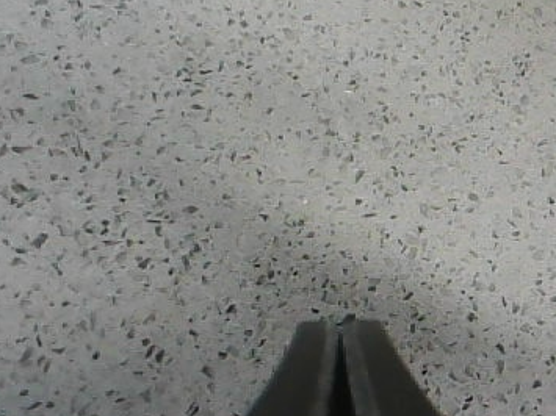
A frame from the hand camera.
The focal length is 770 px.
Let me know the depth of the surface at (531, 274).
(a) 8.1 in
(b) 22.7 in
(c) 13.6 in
(a) 8.1 in
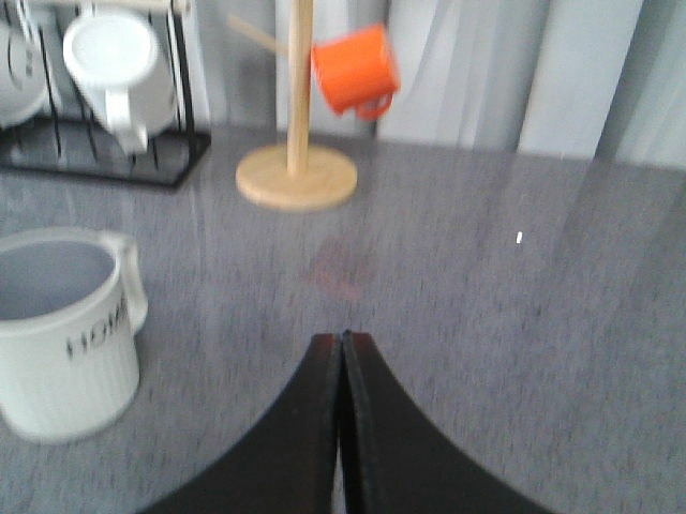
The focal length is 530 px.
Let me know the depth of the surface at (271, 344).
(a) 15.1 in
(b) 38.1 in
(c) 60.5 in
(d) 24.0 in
(a) 15.1 in
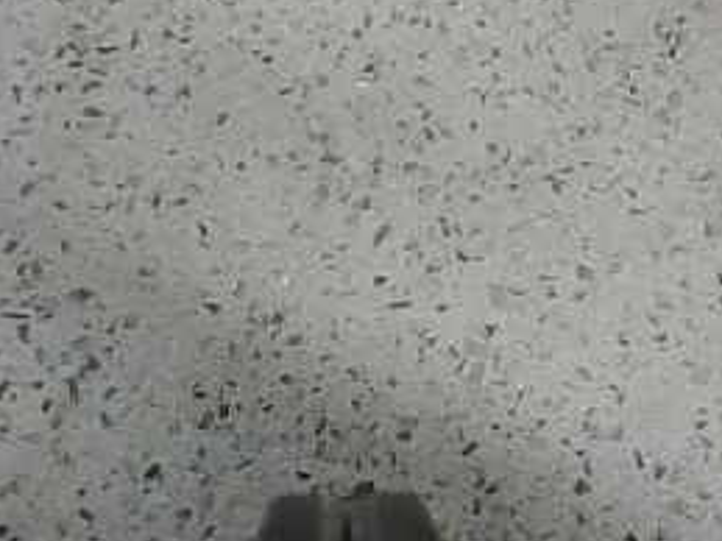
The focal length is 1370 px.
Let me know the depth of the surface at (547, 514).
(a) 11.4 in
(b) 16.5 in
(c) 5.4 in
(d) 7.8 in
(d) 7.8 in
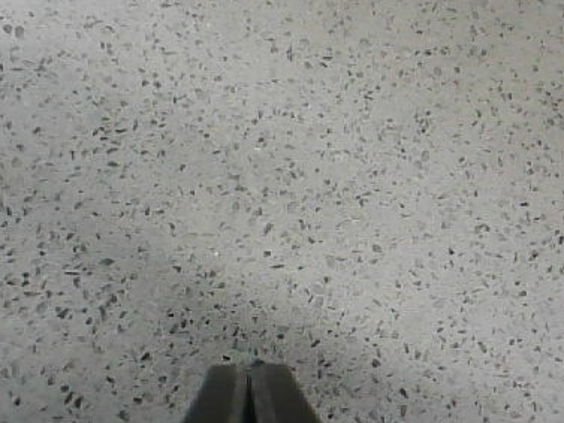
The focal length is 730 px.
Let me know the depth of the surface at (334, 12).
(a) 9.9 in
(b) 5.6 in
(a) 9.9 in
